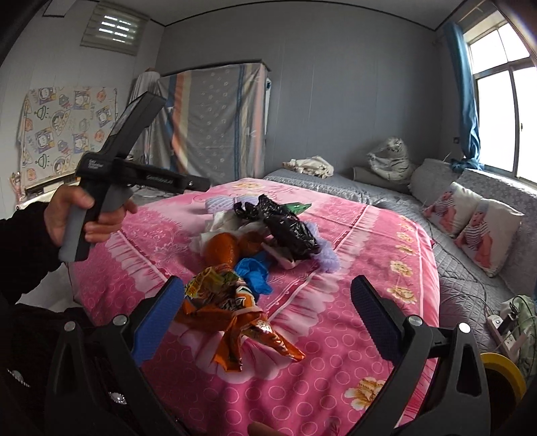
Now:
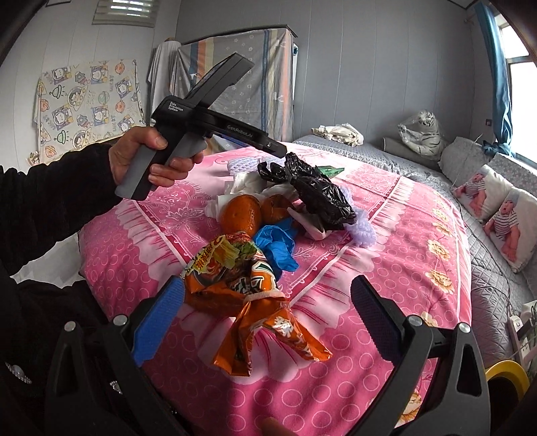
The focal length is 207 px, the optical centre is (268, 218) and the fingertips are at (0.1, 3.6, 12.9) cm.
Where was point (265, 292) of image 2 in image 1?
[247, 308]
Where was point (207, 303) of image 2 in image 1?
[201, 322]
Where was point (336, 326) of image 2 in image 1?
[307, 335]
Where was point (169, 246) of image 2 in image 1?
[161, 277]
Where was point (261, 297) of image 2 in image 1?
[245, 312]
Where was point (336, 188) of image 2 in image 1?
[302, 224]
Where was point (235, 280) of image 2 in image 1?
[223, 302]
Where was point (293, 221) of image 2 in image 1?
[266, 254]
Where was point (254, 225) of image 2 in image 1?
[234, 258]
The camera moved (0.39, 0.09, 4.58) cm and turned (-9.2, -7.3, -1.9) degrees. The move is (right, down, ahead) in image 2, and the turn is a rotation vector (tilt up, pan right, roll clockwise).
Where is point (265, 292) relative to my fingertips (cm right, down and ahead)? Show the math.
Match in image 1: (247, 308)
Lens distortion: too large to triangulate
Estimated depth: about 12.3 cm
Right of the camera: about -0.2 cm
Down from the camera: about 4.6 cm
From the fingertips = (right, down, depth) - fingertips = (-0.2, 4.6, 12.3) - (0.1, 3.6, 12.9) = (-0.3, 1.0, -0.6) cm
Between the fingers? yes
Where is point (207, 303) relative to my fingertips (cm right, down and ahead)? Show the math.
Match in image 1: (201, 322)
Lens distortion: too large to triangulate
Estimated depth: about 14.3 cm
Right of the camera: about -4.6 cm
Down from the camera: about 6.5 cm
From the fingertips = (right, down, depth) - fingertips = (-4.6, 6.5, 14.3) - (0.1, 3.6, 12.9) = (-4.7, 2.9, 1.4) cm
Between the fingers? no
